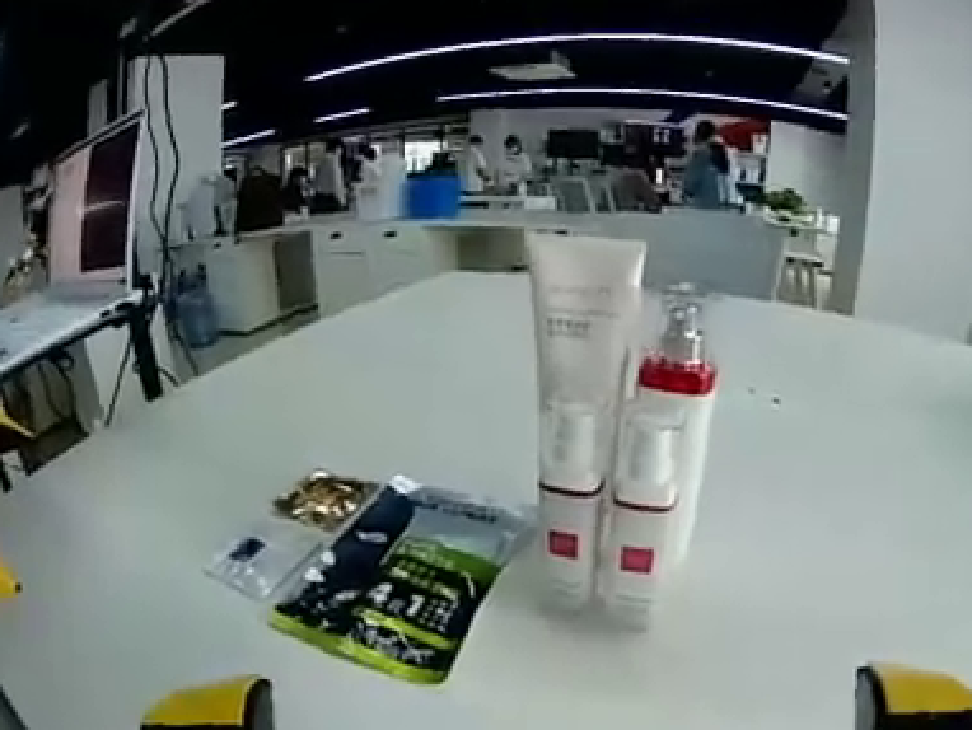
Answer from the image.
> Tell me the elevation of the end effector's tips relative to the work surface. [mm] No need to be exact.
107mm.
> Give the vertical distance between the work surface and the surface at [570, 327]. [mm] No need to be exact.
141mm.
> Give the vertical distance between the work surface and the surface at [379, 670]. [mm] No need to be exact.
0mm.
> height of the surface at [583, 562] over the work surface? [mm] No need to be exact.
45mm.
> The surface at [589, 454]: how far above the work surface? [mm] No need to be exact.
101mm.
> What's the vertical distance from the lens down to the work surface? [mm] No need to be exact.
216mm.
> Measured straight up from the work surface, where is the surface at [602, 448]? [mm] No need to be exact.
103mm.
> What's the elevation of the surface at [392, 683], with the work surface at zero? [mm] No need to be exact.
0mm.
